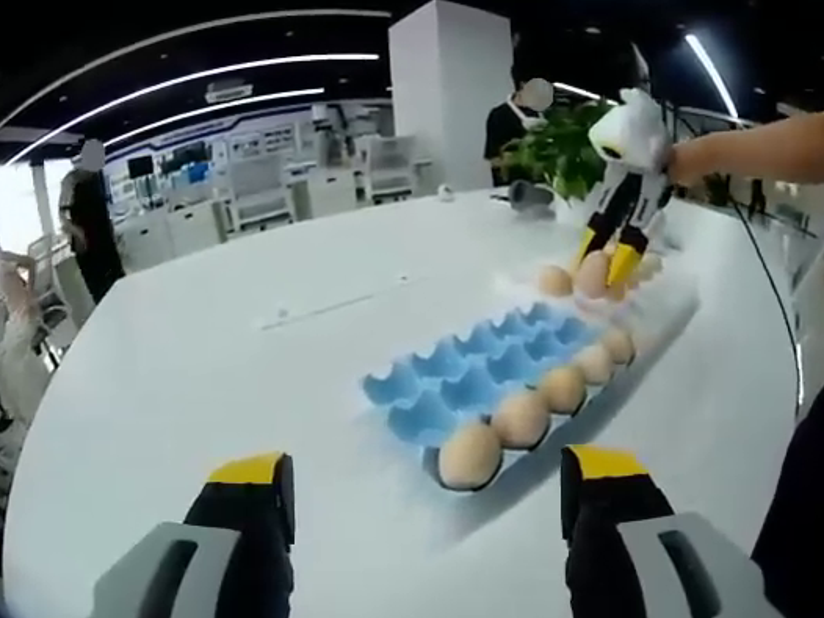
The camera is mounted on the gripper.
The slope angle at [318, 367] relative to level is 0 deg.
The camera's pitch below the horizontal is 30 deg.
